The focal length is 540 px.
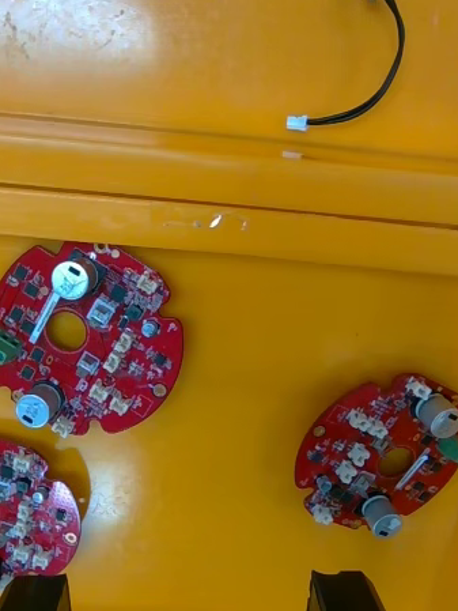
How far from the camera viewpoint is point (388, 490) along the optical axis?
0.28 m

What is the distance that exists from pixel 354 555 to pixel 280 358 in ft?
0.44

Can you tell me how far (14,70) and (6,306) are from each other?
99mm

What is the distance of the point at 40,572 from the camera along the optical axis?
27.0cm

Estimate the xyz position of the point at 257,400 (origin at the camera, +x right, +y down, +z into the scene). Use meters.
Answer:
(0.014, 0.047, 0.263)

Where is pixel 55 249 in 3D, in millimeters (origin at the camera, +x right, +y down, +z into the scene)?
(-76, -24, 231)

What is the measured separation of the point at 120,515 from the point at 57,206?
0.18 metres

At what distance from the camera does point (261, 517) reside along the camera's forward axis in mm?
286

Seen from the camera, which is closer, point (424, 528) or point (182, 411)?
point (182, 411)

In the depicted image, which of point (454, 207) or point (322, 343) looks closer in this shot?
point (454, 207)

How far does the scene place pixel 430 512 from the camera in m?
0.29

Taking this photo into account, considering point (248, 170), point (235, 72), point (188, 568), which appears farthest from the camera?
point (188, 568)

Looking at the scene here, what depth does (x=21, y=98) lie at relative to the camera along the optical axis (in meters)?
0.22

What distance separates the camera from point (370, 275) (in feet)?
0.81

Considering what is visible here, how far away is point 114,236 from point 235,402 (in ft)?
0.40

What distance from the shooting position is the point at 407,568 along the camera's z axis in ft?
1.00

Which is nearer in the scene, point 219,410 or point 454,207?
point 454,207

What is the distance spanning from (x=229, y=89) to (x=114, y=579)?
263 millimetres

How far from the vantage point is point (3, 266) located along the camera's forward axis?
234 mm

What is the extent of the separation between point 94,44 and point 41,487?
20.2cm

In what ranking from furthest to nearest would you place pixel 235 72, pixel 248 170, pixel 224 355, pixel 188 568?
pixel 188 568 → pixel 224 355 → pixel 235 72 → pixel 248 170

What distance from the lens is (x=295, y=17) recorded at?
21.6 centimetres

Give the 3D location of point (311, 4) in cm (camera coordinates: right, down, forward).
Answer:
(3.2, -11.6, 21.5)
